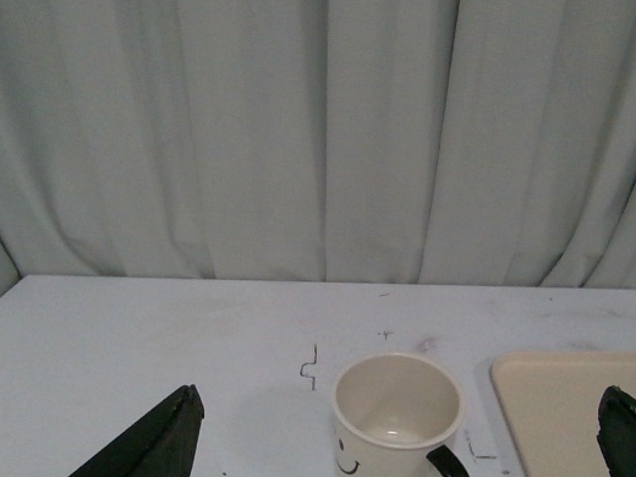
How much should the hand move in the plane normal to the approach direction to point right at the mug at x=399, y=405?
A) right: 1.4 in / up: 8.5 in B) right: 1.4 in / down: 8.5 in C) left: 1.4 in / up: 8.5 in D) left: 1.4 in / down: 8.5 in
B)

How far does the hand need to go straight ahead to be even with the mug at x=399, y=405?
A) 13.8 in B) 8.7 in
B)

